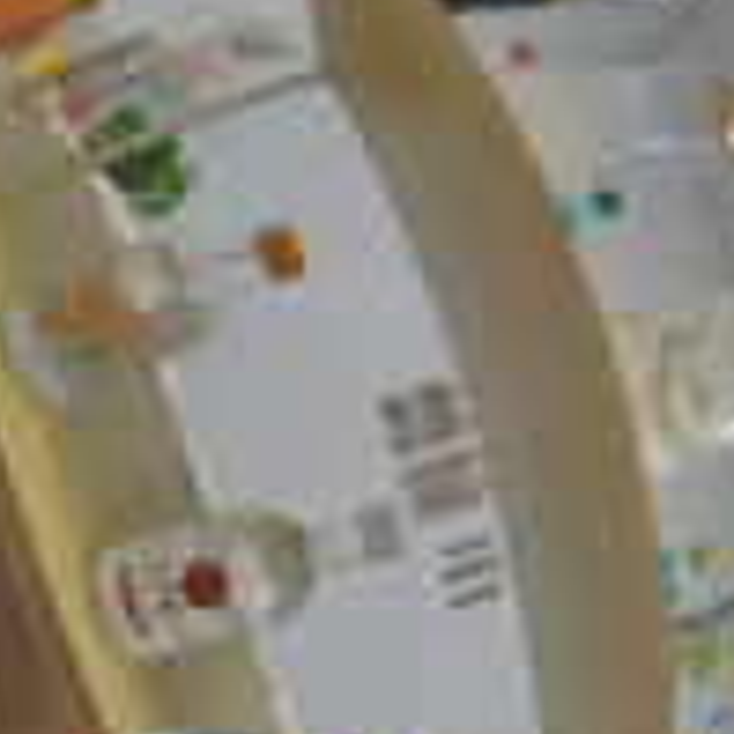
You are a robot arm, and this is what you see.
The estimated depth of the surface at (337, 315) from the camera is 200.6 cm.
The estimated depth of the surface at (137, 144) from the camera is 36.8 cm.
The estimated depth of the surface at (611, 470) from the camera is 16.8 cm.
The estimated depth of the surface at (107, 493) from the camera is 22.3 cm.
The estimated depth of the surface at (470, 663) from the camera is 193.5 cm.
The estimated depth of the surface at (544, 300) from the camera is 18.0 cm.
